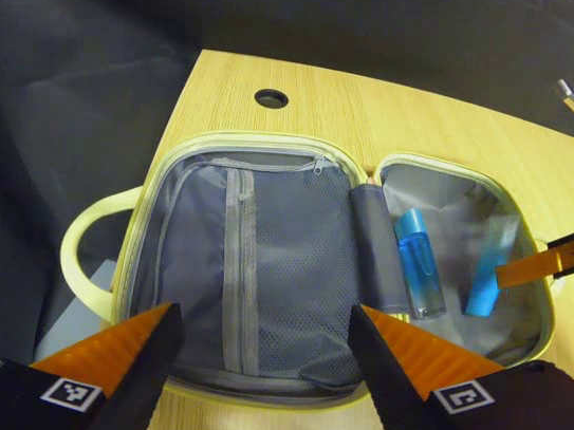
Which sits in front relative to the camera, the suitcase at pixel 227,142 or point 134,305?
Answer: point 134,305
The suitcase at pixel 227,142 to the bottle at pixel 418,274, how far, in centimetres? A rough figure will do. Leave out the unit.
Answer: 27
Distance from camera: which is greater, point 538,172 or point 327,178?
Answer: point 538,172
